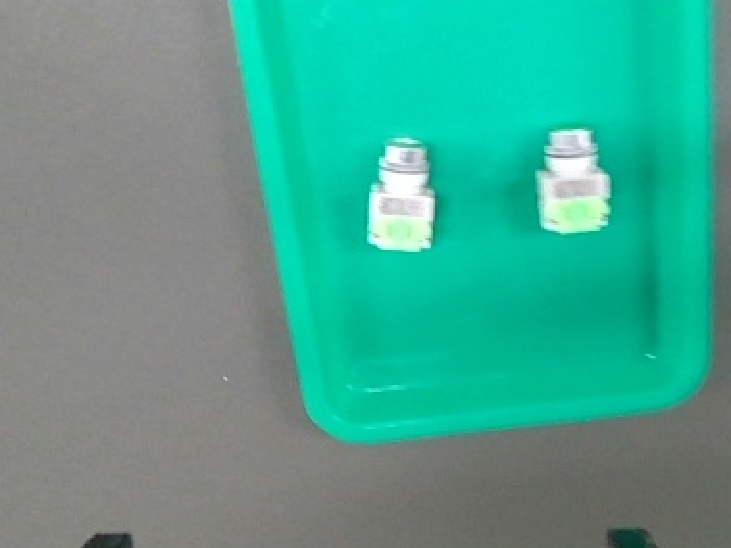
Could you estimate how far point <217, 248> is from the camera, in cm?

52.9

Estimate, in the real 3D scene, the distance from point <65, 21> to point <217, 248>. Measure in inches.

6.3

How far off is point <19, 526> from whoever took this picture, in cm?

60.9

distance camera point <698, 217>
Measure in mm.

475

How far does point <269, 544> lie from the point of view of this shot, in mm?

603

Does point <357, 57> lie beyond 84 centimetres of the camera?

No.

